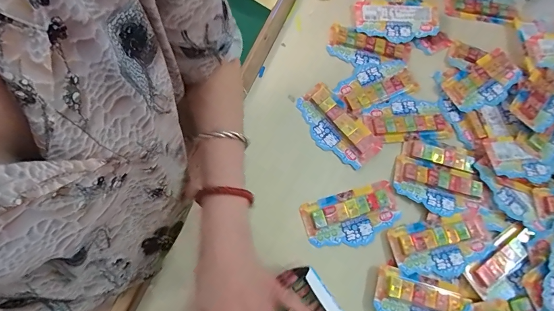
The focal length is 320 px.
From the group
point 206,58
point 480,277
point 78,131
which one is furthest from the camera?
point 480,277

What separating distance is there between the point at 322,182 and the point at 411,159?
0.499 ft

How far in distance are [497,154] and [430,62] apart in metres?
0.190

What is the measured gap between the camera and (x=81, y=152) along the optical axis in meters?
0.201

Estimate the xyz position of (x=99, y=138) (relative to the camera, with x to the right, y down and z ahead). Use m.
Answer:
(-0.117, -0.011, 0.211)

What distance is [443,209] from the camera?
0.478 metres

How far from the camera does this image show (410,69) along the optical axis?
56.3cm

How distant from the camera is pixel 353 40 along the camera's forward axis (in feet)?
1.817

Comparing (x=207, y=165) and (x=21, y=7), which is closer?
(x=21, y=7)

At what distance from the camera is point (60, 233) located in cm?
22.4

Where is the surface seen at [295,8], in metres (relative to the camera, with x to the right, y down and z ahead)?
(0.033, -0.262, 0.569)

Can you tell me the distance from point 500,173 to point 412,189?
0.137m

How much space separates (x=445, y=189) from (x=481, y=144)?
0.335ft

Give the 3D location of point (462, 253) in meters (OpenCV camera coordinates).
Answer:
(0.264, 0.140, 0.457)

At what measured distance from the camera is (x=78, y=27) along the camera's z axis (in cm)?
17.0

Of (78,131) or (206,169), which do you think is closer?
(78,131)

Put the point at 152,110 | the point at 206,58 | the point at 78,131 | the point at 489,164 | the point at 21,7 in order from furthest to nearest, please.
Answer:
1. the point at 489,164
2. the point at 206,58
3. the point at 152,110
4. the point at 78,131
5. the point at 21,7

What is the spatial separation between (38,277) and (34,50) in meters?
0.261

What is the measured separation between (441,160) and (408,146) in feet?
0.179

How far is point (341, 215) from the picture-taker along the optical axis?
46.7cm

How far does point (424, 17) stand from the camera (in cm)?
56.2

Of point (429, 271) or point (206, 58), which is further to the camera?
point (429, 271)

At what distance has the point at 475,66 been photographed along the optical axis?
1.796 ft
